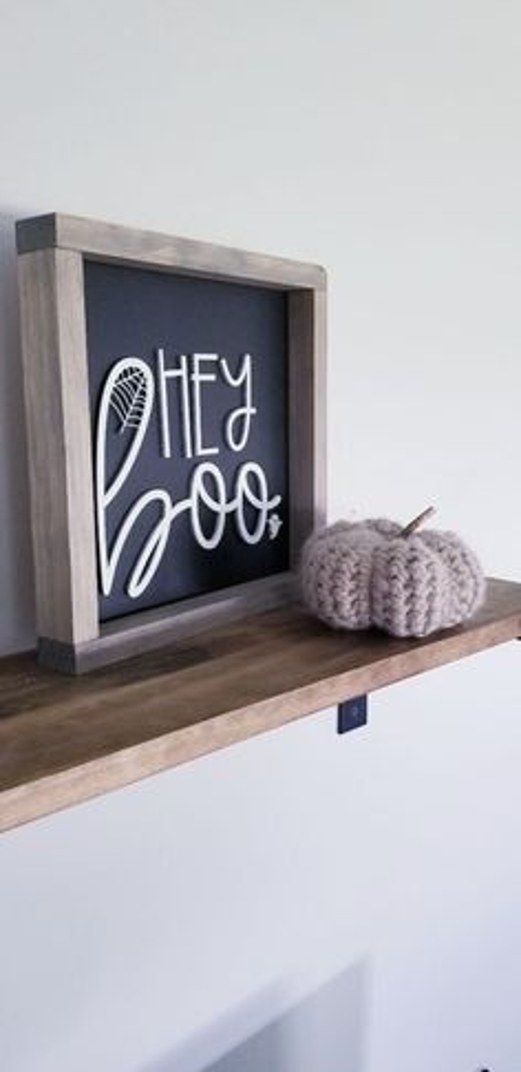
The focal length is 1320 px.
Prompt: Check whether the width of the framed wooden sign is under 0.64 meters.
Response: yes

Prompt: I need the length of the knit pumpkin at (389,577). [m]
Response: 0.134 meters

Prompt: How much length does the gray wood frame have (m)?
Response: 0.272 meters

